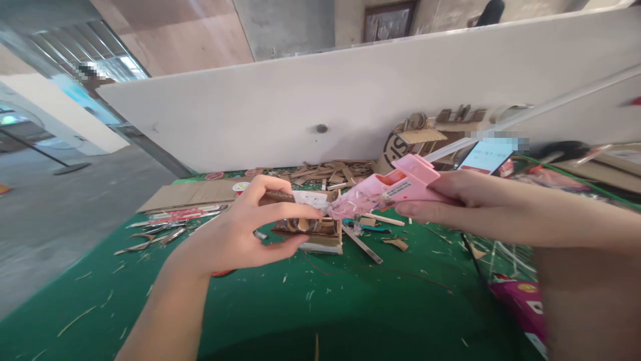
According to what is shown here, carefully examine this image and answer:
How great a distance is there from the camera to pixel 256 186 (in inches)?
5.82

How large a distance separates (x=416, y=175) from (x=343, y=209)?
0.226ft

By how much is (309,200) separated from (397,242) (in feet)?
0.84

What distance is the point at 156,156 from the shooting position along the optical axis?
0.57m

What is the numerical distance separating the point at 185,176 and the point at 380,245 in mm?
802

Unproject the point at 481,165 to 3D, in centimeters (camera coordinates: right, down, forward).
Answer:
(46.0, -5.3, 43.2)

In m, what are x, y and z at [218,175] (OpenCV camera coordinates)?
(-0.396, -0.025, 0.657)

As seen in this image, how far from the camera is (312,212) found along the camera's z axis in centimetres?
14.1

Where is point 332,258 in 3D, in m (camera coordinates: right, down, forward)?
(0.039, 0.211, 0.318)

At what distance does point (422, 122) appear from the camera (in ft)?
1.08

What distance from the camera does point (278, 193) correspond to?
154 millimetres

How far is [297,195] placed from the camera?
8.22 inches

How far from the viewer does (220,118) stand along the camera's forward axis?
451 millimetres

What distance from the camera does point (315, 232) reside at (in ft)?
0.55

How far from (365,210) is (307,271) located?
261 millimetres

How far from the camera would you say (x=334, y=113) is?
0.44m
